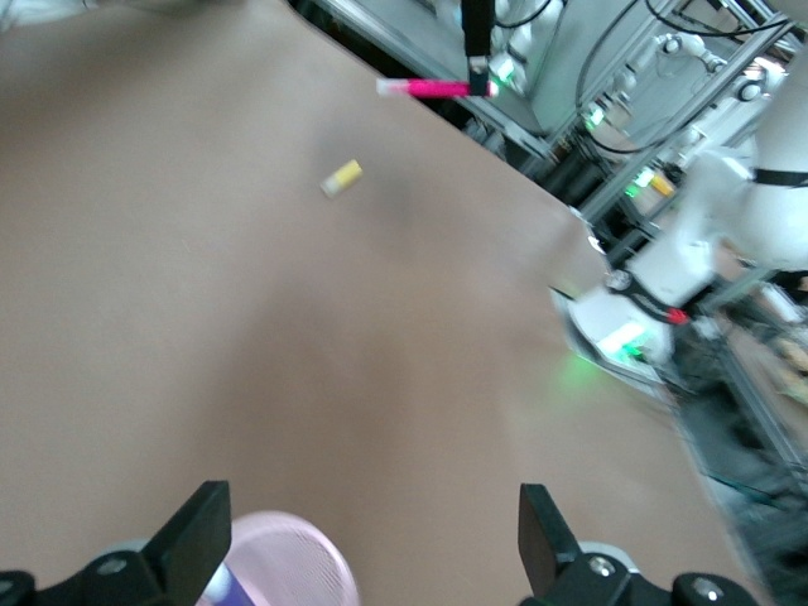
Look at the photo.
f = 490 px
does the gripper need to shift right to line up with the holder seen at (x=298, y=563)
No

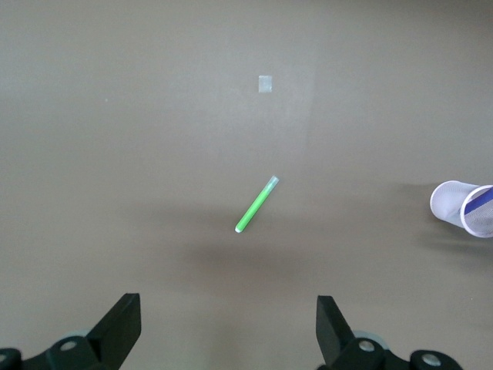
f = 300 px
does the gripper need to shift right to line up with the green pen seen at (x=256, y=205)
Yes

